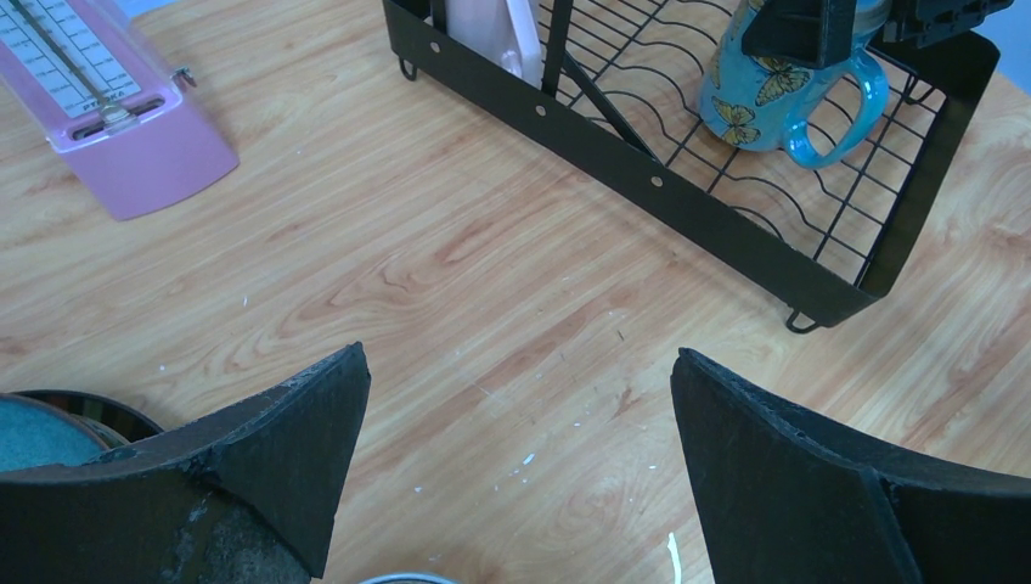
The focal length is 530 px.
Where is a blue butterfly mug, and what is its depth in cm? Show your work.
Pixel: (760, 96)
Edge pixels: (703, 84), (888, 84)
Size in pixels = 888 - 703 = 185 px
True size: about 11.7 cm
Depth = focal length * true size / size in pixels = 530 * 11.7 / 185 = 33.5 cm
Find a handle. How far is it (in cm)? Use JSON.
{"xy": [868, 76], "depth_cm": 31.9}
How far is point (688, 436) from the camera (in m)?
0.134
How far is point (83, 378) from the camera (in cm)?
33.0
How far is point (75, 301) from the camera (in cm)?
34.8
